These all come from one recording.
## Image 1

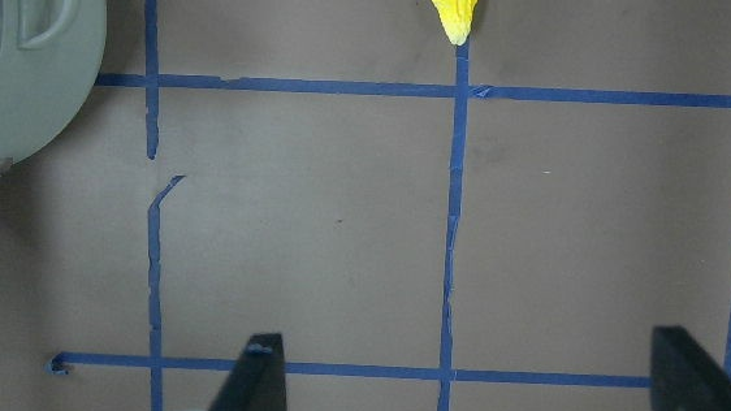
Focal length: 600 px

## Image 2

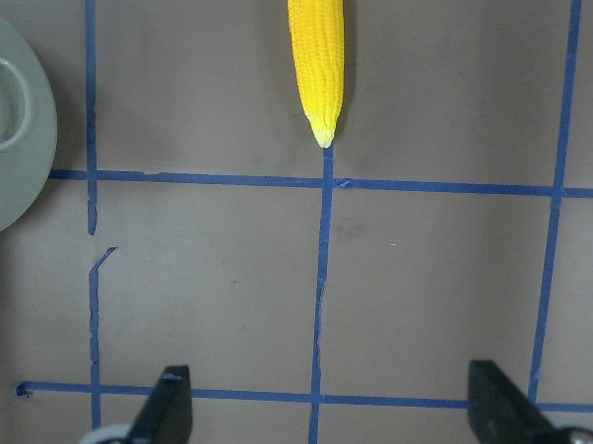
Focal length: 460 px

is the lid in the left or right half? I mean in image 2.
left
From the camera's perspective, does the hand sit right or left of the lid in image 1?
right
